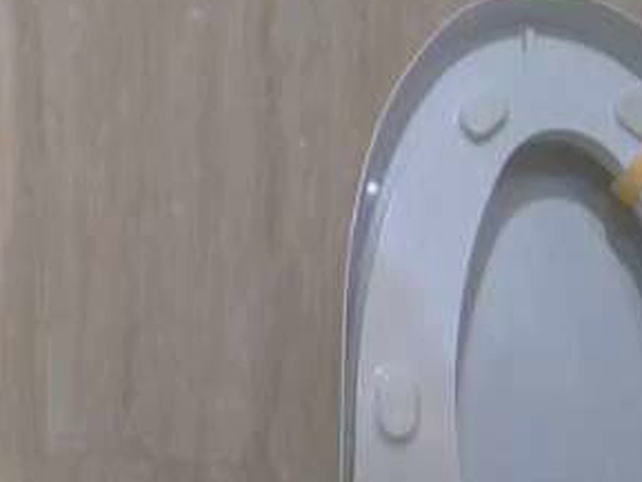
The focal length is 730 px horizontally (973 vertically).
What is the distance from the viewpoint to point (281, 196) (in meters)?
0.887

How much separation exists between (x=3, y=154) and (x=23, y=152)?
0.025 meters

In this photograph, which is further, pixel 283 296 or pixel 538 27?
pixel 283 296

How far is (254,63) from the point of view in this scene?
2.893 feet

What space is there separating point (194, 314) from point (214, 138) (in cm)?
16.1

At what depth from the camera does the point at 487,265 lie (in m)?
0.623

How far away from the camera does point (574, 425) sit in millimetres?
628

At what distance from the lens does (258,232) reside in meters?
0.884

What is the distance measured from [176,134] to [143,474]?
0.317m

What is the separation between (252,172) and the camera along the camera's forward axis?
0.882 metres

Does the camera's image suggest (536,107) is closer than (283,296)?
Yes

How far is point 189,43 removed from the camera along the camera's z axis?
873 millimetres

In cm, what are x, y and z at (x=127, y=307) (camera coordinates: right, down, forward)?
(-23.7, 6.1, 86.2)

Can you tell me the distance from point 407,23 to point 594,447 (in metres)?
0.442

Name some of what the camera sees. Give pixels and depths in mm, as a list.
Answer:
- lid (594, 369): 634 mm

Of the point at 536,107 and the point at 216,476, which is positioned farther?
the point at 216,476

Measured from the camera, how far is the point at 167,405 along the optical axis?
870 millimetres

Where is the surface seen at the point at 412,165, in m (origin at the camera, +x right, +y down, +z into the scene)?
(0.067, -0.042, 0.587)
